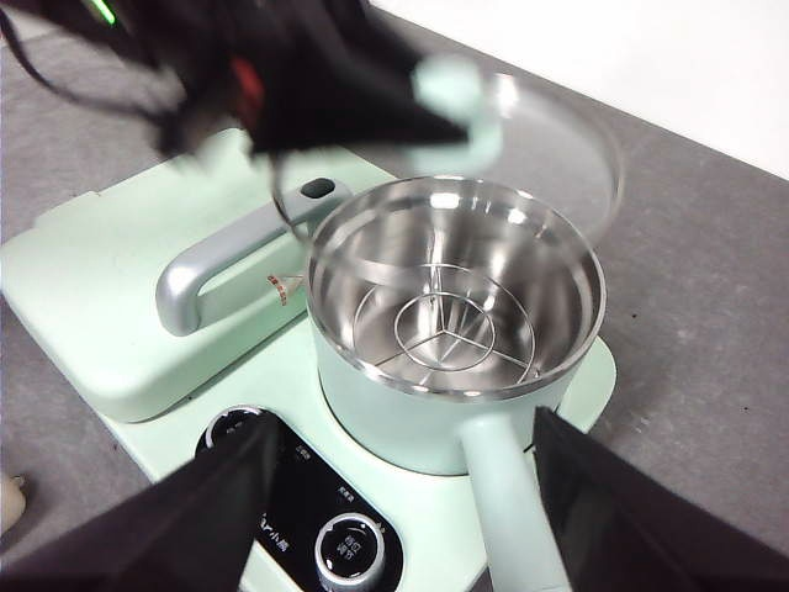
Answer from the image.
How much lateral travel brings the tool tip in line with the steamer at [455, 310]?
Answer:
Right: 3.1 cm
How far is the chrome handle at [223, 246] laterally from where the fingertips are?
Answer:
Left: 10.2 cm
